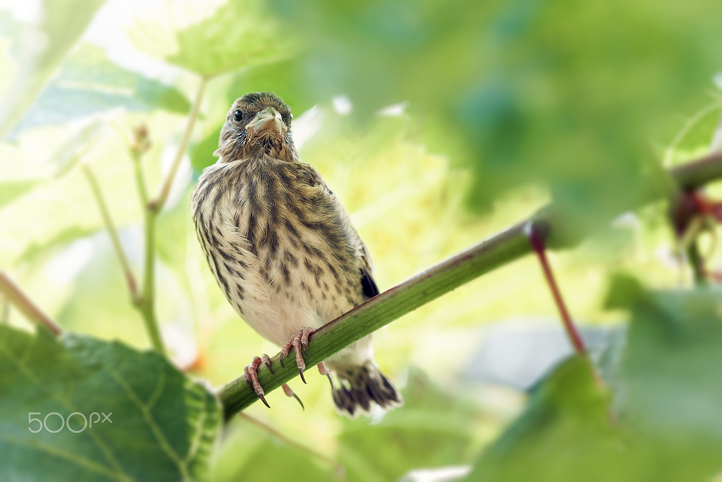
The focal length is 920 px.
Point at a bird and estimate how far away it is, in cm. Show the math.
Position in the image: (286, 250)
Edge pixels: (228, 112), (355, 415)
Size in the image = √((355 - 228)² + (415 - 112)²) = 329 px
Physical size ≈ 10.5 cm
Distance from the camera = focal length · physical size / size in the image = 920 · 10.5 / 329 = 29.4 cm
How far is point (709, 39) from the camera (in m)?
0.15
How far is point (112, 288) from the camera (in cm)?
37.2
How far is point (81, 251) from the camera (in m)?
0.36
